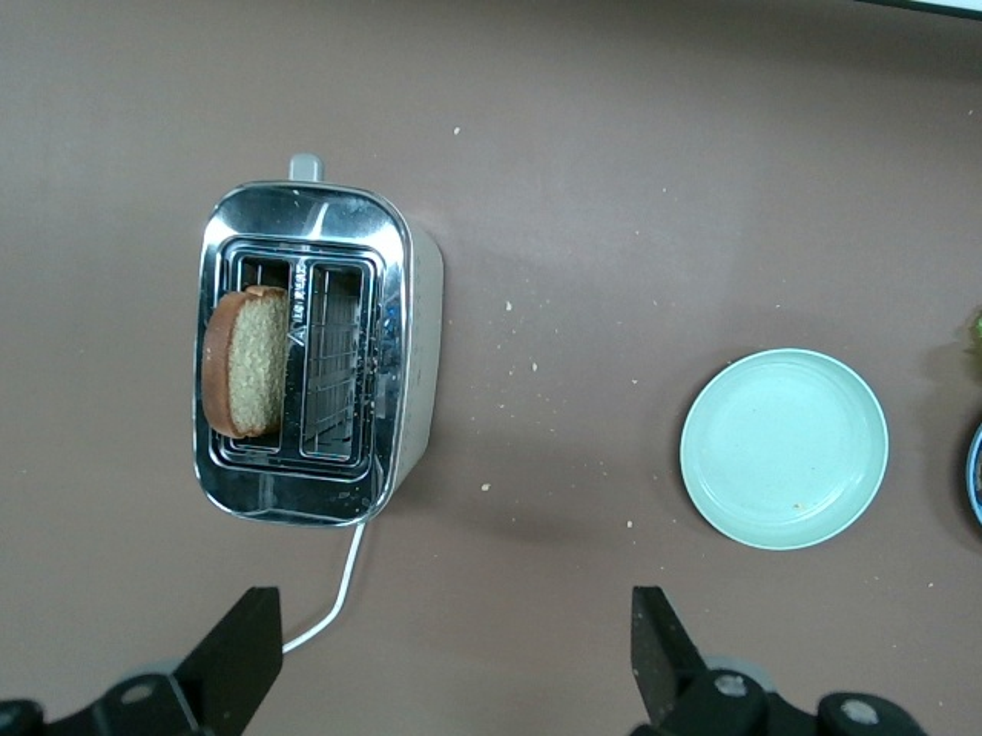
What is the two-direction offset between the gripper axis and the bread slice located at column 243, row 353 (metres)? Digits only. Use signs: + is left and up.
[0.159, 0.056]
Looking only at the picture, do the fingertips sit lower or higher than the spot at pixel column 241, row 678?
higher
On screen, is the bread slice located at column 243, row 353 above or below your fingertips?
above
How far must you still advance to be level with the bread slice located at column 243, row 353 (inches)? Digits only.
9.4
